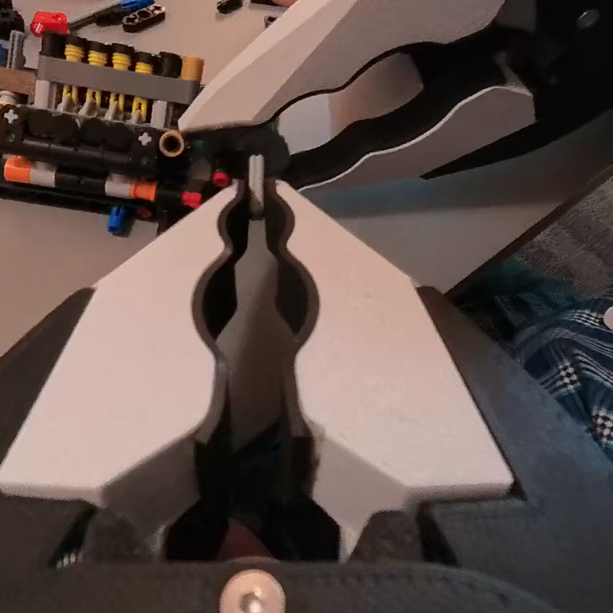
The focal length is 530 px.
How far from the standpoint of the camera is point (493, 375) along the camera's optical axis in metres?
0.08

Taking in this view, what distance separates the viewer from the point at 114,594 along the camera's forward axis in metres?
0.05

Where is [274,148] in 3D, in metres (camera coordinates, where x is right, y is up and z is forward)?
(-0.011, 0.052, 0.167)

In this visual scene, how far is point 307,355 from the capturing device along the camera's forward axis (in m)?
0.08

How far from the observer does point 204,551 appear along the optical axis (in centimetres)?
13.6

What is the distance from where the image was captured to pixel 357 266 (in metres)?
0.10

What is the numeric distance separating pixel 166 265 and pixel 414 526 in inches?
2.39

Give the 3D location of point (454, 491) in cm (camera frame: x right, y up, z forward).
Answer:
(1.7, -2.1, 6.8)

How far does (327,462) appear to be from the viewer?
72 mm

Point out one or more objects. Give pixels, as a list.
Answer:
- grey axle (257, 181)

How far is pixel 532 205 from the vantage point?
0.705 ft

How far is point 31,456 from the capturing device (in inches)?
2.61
